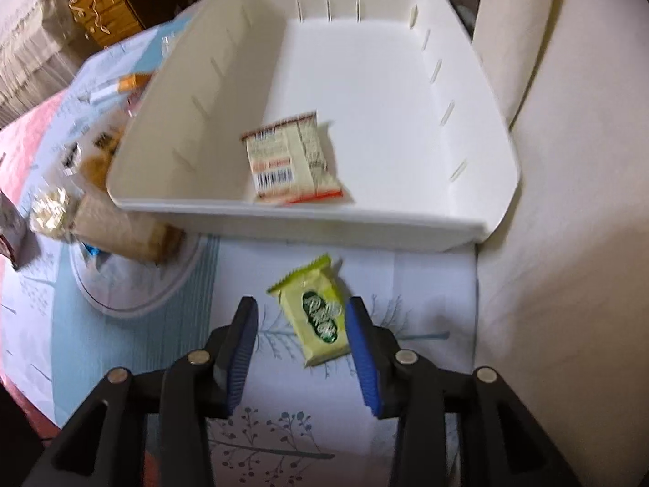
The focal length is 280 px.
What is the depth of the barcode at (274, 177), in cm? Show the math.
Actual size: about 2.9 cm
Edge pixels: (256, 181), (292, 174)
Size in the image = sqrt((292 - 256)^2 + (181 - 174)^2) = 37 px
Depth = focal length * actual size / size in the image = 280 * 2.9 / 37 = 21.9 cm
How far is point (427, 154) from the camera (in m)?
0.22
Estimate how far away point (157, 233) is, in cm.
21.0
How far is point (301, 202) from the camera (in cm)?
21.4
